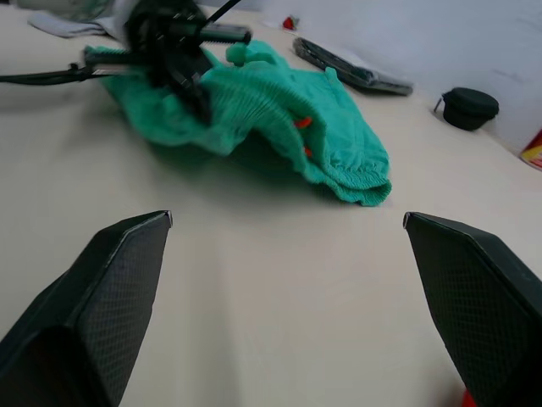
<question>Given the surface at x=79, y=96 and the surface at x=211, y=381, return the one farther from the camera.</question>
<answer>The surface at x=79, y=96.</answer>
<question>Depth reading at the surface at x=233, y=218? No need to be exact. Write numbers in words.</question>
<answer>Twenty-four centimetres.</answer>
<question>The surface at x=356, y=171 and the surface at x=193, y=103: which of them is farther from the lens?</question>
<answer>The surface at x=356, y=171.</answer>
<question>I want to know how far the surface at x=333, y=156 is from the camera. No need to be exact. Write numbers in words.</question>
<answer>Thirty centimetres.</answer>
